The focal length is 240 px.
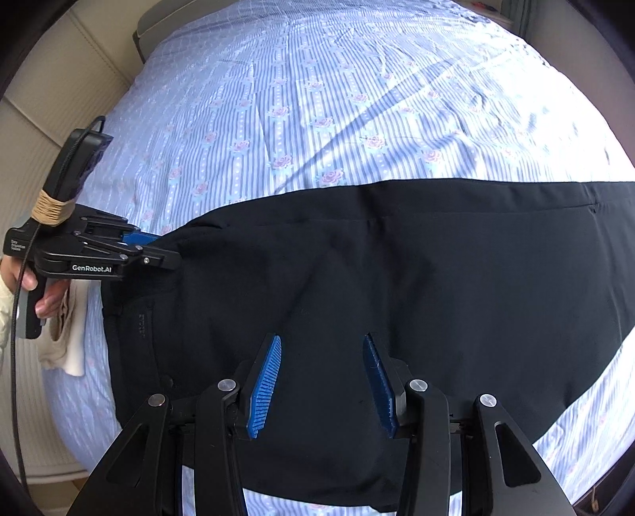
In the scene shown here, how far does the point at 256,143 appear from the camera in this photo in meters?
0.23

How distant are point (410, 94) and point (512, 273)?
22.9 cm

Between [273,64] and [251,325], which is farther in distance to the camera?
[273,64]

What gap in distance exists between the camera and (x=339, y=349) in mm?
165

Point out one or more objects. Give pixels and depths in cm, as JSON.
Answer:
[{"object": "black pants", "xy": [397, 286], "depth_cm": 16.9}, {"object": "bed", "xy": [317, 99], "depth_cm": 23.8}]

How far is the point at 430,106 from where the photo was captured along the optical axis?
8.30 inches

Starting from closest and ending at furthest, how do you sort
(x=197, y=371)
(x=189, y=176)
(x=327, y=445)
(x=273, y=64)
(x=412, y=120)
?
(x=327, y=445)
(x=197, y=371)
(x=412, y=120)
(x=189, y=176)
(x=273, y=64)

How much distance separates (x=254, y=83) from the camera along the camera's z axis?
27.6 cm

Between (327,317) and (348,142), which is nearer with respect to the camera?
(327,317)

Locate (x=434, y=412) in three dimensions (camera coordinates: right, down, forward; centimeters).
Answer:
(3.5, 4.4, 6.0)

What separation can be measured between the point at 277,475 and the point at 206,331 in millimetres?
140

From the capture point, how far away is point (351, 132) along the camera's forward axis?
215 mm

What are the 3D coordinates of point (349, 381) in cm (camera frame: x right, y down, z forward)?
(1.9, 7.8, 15.8)

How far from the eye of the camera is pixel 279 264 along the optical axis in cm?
18.9

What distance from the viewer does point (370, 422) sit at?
14.7 cm

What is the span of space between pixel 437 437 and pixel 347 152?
0.22 m

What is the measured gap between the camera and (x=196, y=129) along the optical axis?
269 mm

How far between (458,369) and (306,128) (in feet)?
0.86
